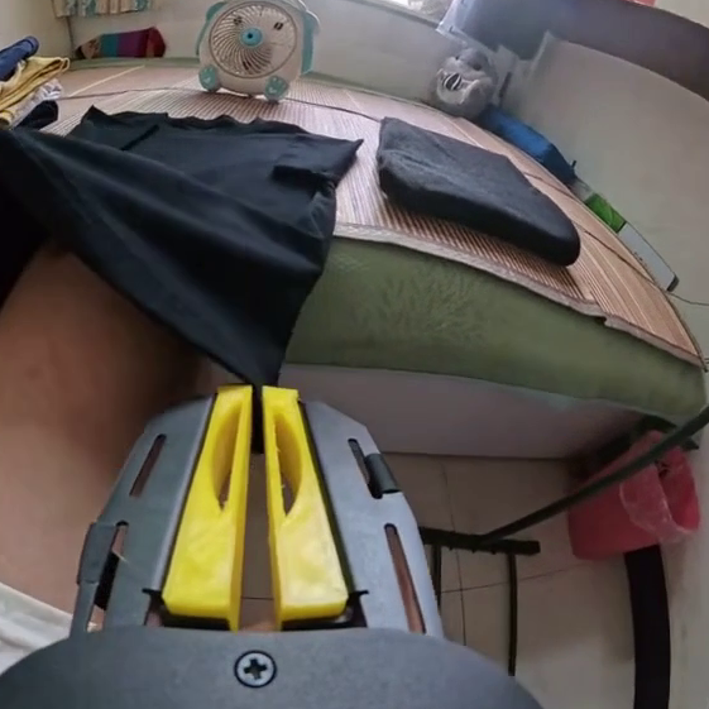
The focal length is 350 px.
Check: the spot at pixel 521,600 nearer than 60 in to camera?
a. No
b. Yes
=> b
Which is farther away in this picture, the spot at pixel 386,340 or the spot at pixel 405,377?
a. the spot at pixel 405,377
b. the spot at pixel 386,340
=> a
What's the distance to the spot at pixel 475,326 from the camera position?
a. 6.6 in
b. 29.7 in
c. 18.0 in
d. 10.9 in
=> c
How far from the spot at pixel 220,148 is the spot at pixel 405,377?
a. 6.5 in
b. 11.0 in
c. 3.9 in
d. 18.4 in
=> d
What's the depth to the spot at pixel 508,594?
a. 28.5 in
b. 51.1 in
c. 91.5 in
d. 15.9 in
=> a
